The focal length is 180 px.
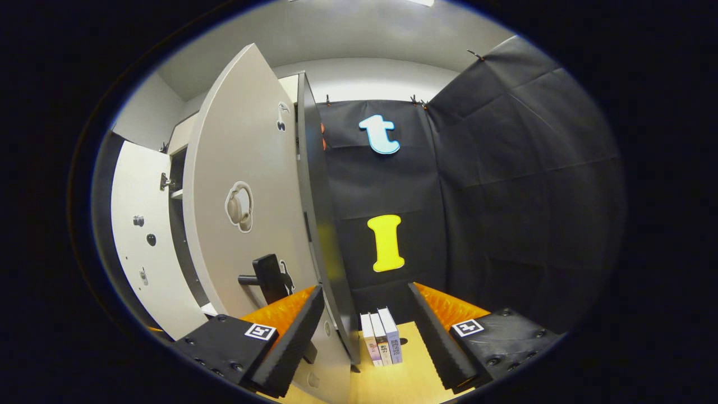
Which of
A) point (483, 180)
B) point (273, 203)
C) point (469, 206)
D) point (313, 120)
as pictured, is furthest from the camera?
point (469, 206)

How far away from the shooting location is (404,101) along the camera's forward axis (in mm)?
936

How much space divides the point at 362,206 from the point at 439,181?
18.20 inches

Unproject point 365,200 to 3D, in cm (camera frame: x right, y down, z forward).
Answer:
(2.8, -2.9, 77.1)

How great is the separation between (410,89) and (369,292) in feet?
4.725

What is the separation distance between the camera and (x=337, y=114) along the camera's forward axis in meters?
0.834

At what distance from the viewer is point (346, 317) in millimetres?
392

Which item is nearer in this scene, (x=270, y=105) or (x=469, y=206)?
(x=270, y=105)

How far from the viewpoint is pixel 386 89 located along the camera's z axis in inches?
37.41

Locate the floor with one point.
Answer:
[404,376]

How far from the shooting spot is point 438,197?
0.874 m

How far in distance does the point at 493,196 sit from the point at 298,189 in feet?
2.328

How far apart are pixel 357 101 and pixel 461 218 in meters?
0.922

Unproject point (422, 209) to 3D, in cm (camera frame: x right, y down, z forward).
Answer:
(31.4, 1.7, 84.3)

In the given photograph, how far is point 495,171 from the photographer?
549mm

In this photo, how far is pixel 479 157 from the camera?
61.5 cm

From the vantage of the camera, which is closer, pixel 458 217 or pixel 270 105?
pixel 270 105

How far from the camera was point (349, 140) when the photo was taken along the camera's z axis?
2.621ft
